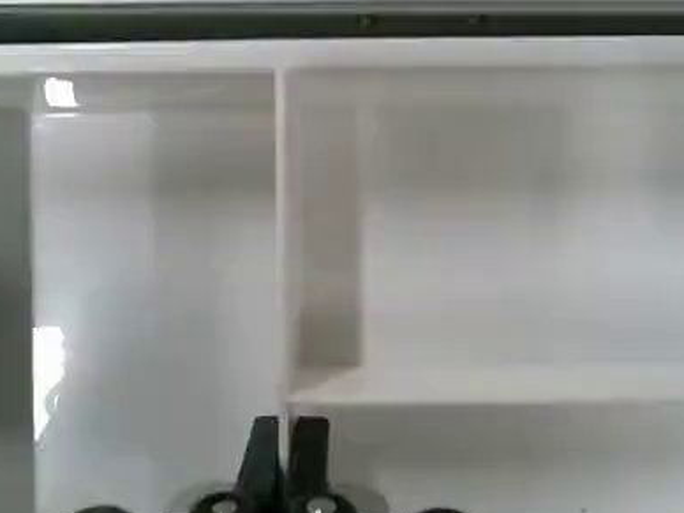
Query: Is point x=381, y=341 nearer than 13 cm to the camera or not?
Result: no
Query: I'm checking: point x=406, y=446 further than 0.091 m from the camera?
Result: yes
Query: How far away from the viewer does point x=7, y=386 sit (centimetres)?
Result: Approximately 16.2 cm.
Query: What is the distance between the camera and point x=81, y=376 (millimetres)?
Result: It's about 164 mm away.
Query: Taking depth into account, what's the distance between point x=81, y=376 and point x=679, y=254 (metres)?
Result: ~0.148 m
